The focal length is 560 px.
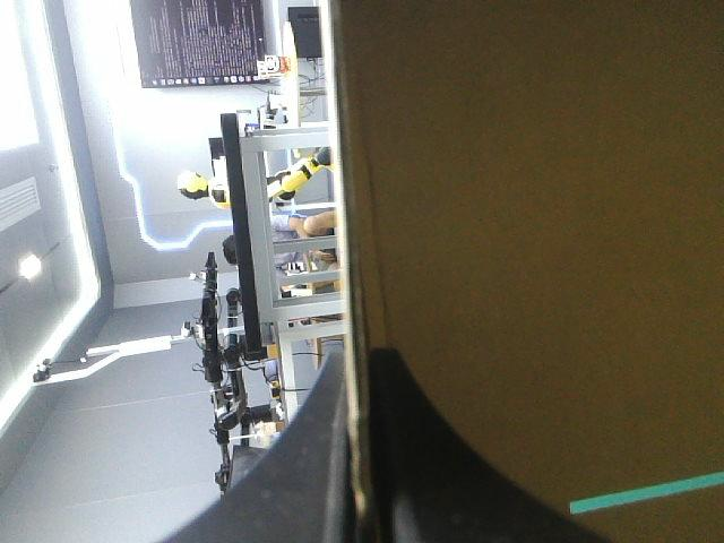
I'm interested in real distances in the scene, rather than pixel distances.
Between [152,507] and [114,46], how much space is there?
2.361m

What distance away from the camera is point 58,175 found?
9.884 ft

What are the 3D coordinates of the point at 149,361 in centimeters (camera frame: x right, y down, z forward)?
(-116.7, 67.3, 317.2)

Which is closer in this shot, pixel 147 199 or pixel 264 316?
pixel 264 316

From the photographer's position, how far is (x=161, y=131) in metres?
3.266

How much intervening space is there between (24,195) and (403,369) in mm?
3130

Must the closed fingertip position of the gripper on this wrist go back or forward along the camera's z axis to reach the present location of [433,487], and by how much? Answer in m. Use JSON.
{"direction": "back", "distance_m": 0.051}

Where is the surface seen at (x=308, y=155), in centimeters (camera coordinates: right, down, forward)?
(-19.2, -34.2, 220.0)

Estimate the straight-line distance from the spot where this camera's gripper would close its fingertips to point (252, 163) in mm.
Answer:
1311

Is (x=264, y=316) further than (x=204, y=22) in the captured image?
No

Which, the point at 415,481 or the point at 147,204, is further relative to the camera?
the point at 147,204

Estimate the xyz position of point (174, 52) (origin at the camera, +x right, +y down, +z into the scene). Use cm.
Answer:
(-100.8, -105.2, 311.9)

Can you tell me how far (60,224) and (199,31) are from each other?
1.291m

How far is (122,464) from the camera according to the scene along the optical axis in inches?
98.78

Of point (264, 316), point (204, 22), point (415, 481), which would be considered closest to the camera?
point (415, 481)

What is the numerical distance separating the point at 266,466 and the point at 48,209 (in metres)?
3.270

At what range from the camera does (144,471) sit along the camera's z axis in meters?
2.478

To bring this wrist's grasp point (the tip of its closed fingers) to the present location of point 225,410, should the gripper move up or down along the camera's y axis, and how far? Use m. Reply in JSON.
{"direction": "down", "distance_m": 0.452}

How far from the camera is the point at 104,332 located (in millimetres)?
3299

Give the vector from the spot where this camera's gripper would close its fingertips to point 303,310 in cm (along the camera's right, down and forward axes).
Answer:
(-15.4, 16.5, 148.0)

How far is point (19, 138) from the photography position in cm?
273.6

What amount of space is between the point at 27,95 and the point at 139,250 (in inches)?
42.47

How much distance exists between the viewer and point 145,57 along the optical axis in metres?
3.114

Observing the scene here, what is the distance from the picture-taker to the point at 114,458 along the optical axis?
2.535 meters

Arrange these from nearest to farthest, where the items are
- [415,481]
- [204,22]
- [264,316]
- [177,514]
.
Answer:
[415,481], [264,316], [177,514], [204,22]

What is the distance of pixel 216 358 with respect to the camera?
5.113ft

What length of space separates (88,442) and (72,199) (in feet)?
4.283
